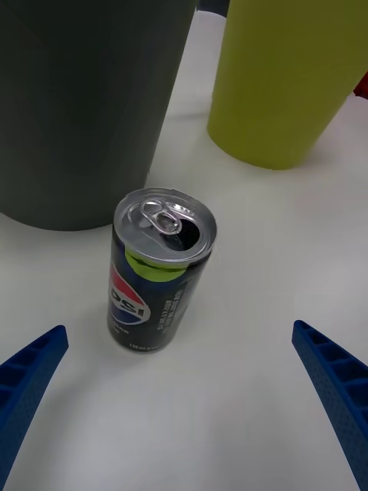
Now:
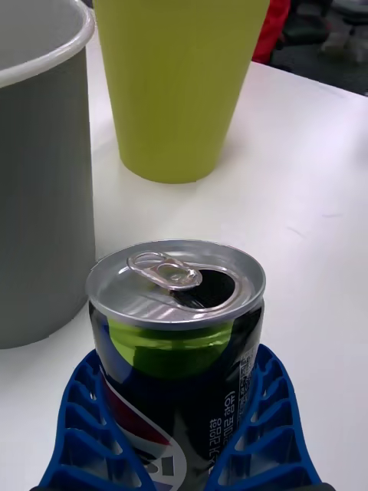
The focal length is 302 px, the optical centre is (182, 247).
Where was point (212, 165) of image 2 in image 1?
[294, 160]
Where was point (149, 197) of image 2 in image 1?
[219, 165]
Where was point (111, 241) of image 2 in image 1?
[167, 184]
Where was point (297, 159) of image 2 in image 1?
out of view
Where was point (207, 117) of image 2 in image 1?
[308, 97]
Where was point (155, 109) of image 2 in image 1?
[258, 71]
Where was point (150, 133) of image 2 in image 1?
[244, 99]
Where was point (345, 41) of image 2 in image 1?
out of view
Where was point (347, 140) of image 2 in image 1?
out of view
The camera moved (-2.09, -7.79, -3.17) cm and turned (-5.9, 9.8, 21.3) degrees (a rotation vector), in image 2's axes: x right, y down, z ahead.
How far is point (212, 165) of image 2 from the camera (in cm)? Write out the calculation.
In image 1: (294, 160)
Lens distortion: small
Corrected for the turn = (294, 160) rotated by (5.9, -9.8, -21.3) degrees = (198, 104)
Disparity in y = 104 - 165 = -61 px
Pixels from centre = 104 - 247 = -143 px
Depth = (focal length * move down - pixels from centre * move ahead) / disparity = (302 * (-7.79) - (-143) * (-3.17)) / (-61) = (-2352.58 - 453.31) / (-61) = -2805.89 / (-61) = 46.0 cm
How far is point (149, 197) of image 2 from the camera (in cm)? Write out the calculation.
In image 1: (219, 165)
Lens distortion: small
Corrected for the turn = (219, 165) rotated by (5.9, -9.8, -21.3) degrees = (129, 132)
Disparity in y = 132 - 197 = -65 px
Pixels from centre = 132 - 247 = -115 px
Depth = (focal length * move down - pixels from centre * move ahead) / disparity = (302 * (-7.79) - (-115) * (-3.17)) / (-65) = (-2352.58 - 364.55) / (-65) = -2717.13 / (-65) = 41.8 cm
